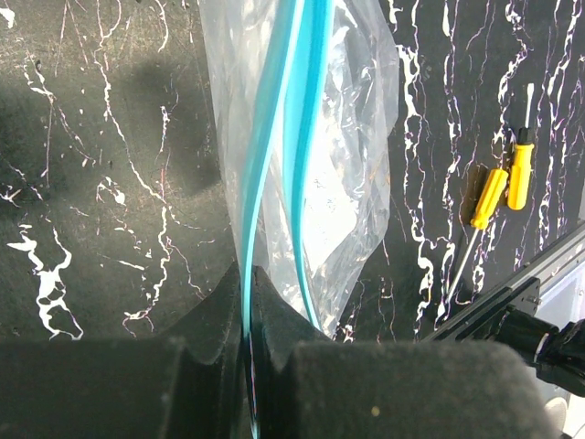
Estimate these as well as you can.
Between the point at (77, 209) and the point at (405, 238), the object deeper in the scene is the point at (405, 238).
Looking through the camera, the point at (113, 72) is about 20.9 cm away.
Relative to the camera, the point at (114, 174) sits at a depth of 22.2 cm.
